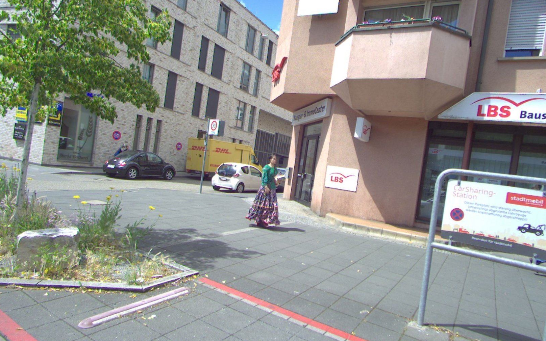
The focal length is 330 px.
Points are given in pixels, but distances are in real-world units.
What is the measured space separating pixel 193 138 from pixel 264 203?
19604 millimetres

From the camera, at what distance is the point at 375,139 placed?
9342mm

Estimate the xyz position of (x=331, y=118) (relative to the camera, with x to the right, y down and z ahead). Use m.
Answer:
(1.80, -1.53, 10.14)

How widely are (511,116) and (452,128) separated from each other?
1.37 m

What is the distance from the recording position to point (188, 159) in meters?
22.9

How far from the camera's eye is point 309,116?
11540 millimetres

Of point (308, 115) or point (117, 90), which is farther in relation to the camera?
point (308, 115)

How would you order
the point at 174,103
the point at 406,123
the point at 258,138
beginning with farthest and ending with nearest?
the point at 258,138 > the point at 174,103 > the point at 406,123

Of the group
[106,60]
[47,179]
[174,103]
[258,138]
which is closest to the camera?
[106,60]

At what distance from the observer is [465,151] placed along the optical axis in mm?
8605

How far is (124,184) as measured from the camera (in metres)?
15.1

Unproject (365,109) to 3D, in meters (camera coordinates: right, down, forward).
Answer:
(2.41, -1.53, 8.61)

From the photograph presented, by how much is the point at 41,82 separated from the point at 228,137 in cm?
2439

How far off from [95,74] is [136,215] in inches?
135

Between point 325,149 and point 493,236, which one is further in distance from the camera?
point 325,149

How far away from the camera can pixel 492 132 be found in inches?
313

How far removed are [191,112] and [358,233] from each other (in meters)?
20.0

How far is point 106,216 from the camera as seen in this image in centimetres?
719

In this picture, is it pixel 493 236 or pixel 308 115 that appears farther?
pixel 308 115

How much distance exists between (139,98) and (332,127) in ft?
20.2

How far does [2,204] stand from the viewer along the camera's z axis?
560cm

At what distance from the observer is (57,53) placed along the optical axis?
16.7 feet

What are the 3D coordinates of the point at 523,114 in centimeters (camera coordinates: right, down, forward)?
(552, -119, 717)
